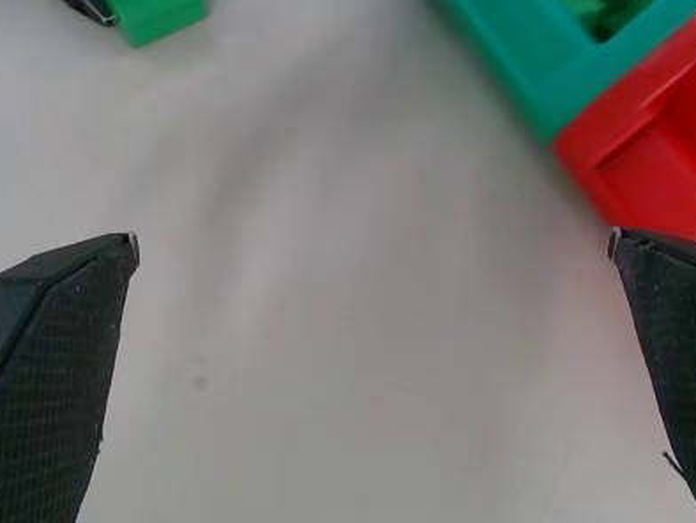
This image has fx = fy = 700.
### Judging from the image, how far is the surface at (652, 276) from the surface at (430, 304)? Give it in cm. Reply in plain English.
Going straight from the surface at (652, 276) to the surface at (430, 304) covers 11.2 centimeters.

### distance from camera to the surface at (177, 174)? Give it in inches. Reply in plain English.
The distance between the lens and the surface at (177, 174) is 8.9 inches.

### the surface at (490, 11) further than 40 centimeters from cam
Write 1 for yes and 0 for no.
0

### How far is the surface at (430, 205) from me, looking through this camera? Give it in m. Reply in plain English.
Looking through the camera, the surface at (430, 205) is about 0.222 meters away.

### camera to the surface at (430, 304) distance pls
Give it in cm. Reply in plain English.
Relative to the camera, the surface at (430, 304) sits at a depth of 20.4 centimeters.

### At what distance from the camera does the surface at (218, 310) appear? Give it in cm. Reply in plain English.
The surface at (218, 310) appears at a camera distance of 20.1 centimeters.

